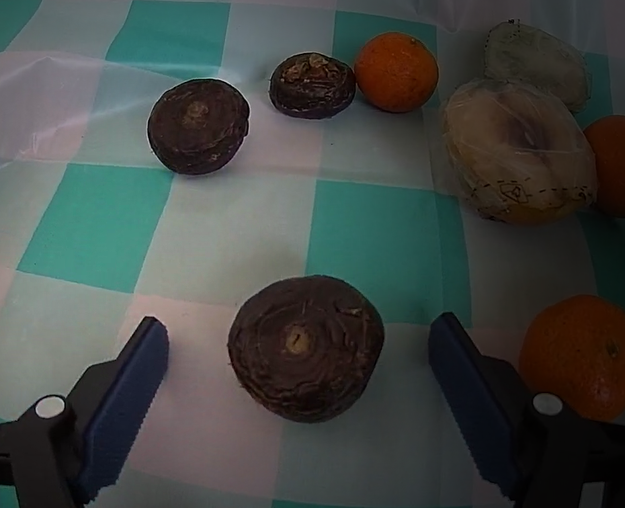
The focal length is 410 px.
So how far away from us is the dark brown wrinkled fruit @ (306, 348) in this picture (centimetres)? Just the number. 10.2
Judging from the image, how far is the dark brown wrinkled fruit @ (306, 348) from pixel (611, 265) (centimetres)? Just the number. 13.2
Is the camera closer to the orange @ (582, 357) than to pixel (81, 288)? yes
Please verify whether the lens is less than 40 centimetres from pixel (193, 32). yes
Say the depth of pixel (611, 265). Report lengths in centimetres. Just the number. 13.9
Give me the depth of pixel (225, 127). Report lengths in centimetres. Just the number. 14.7
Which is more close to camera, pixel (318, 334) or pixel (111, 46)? pixel (318, 334)
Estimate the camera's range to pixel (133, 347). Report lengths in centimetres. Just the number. 9.6
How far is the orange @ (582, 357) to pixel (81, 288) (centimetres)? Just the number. 15.9
